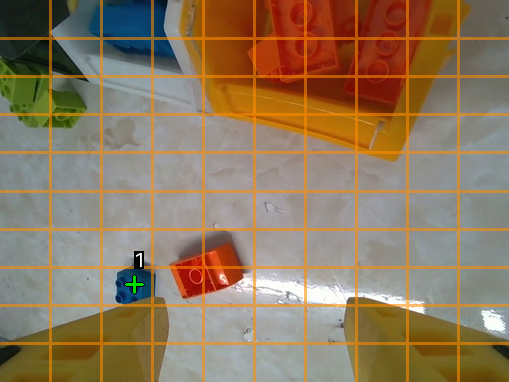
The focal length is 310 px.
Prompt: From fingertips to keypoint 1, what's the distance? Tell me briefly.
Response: Around 23.0 cm, I'd say.

